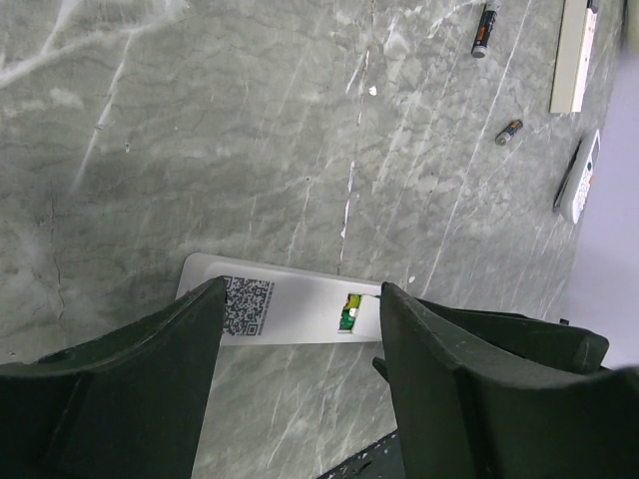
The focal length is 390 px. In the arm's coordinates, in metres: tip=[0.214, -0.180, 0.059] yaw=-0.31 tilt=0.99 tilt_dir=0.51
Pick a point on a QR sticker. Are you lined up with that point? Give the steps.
QR sticker: at (250, 296)
Where the gripper would land, going straight down: (257, 272)
Offset right in the picture ≈ -0.004 m
Offset up in the picture ≈ -0.010 m
Picture right, in the arm's axes = (cos(yaw), sin(yaw)) = (cos(-0.31), sin(-0.31)) = (0.952, -0.305)
Picture up, in the arm's axes = (-sin(yaw), cos(yaw)) = (0.305, 0.952)
Move = offset right · picture right + offset up · picture up = -0.004 · (0.952, -0.305) + (-0.010) · (0.305, 0.952) = (-0.007, -0.008) m
New position = tip + move = (0.214, -0.180) + (-0.007, -0.008) = (0.207, -0.188) m
Distance to move = √((-0.007)² + (-0.008)²) = 0.011 m
Lined up (within 0.02 m)? 0.011 < 0.02, so yes
